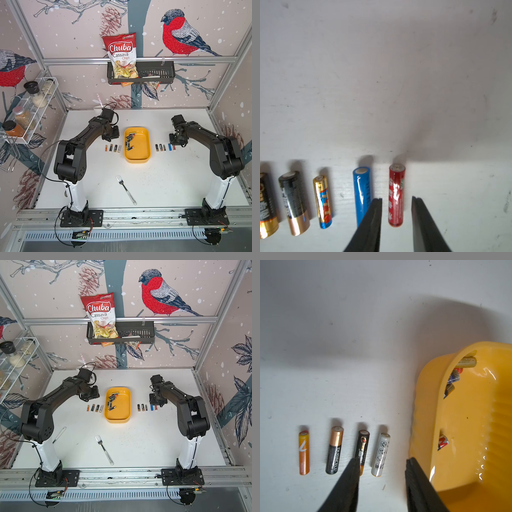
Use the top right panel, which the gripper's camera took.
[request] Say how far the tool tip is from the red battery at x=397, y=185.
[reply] roughly 0.6 inches
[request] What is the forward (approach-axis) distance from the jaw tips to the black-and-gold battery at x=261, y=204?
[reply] roughly 0.4 inches
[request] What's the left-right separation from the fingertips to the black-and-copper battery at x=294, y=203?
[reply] 3.2 inches to the left
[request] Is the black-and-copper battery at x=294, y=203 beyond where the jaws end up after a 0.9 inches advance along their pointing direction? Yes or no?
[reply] no
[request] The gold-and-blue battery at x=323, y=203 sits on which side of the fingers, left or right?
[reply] left
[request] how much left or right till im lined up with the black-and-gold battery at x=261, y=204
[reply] 4.2 inches to the left
